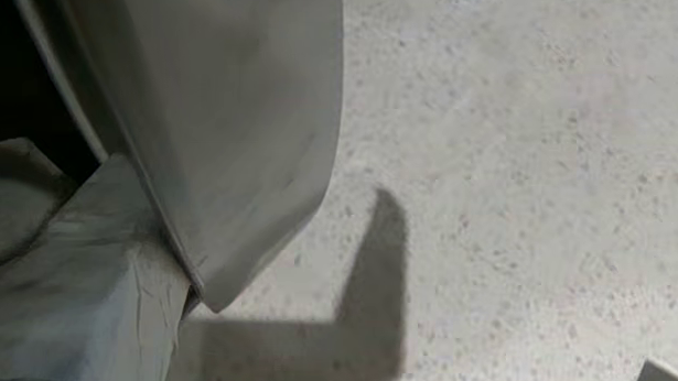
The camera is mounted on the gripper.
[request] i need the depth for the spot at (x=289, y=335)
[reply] 272 mm
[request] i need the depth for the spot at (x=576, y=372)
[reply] 272 mm
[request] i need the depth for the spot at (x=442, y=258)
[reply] 286 mm
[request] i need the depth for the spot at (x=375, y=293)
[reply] 279 mm
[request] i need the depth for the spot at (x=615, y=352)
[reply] 276 mm
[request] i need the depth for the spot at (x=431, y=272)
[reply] 284 mm
